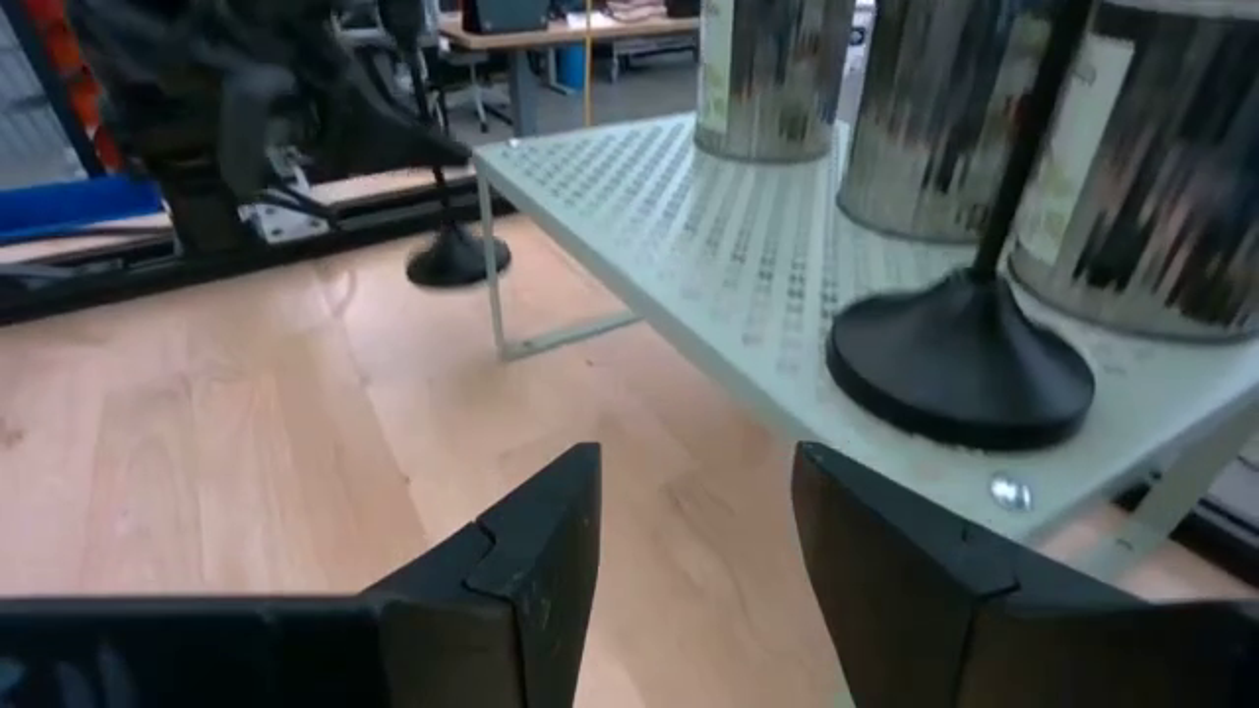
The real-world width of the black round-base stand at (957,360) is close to 1.7 in.
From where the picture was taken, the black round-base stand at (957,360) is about 6.1 in away.
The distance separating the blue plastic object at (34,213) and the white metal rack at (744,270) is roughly 89.5 in.
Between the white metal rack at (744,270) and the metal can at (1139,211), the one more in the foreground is the metal can.
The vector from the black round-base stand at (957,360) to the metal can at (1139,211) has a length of 3.3 in.
